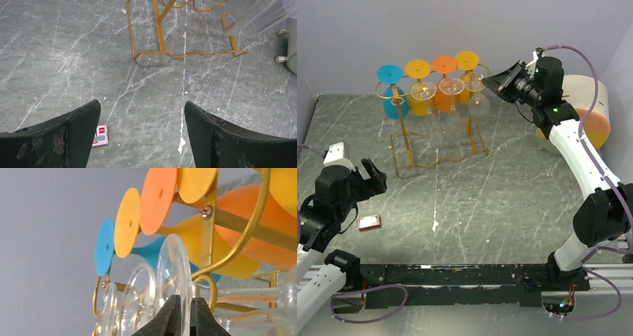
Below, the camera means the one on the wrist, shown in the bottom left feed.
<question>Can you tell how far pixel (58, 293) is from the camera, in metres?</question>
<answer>0.775</answer>
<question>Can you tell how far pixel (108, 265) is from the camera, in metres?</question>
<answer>0.374</answer>
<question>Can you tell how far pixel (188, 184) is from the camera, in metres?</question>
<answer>0.210</answer>
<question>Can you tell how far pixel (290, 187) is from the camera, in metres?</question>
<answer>0.213</answer>
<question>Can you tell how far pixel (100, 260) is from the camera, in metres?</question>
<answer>0.408</answer>
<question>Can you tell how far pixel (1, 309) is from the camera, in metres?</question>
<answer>0.735</answer>
